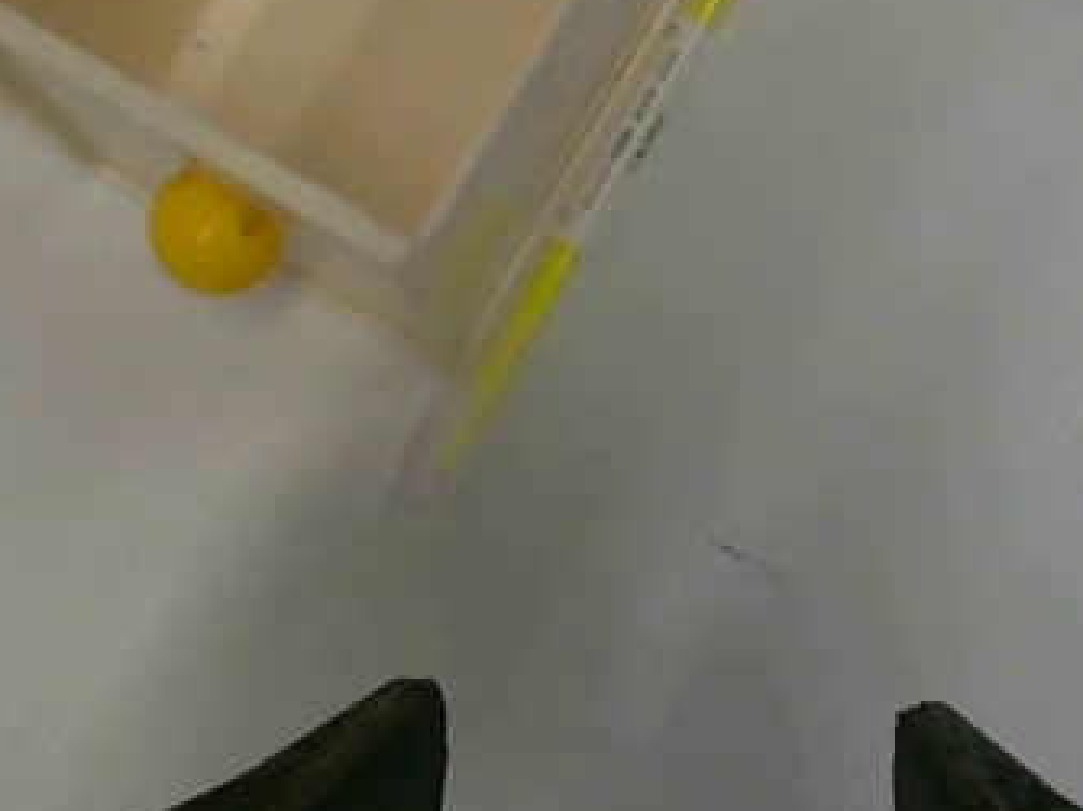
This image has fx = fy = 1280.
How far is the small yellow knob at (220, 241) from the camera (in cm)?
18.0
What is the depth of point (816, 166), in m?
0.242
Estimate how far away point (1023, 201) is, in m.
0.247
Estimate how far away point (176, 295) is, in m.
0.226
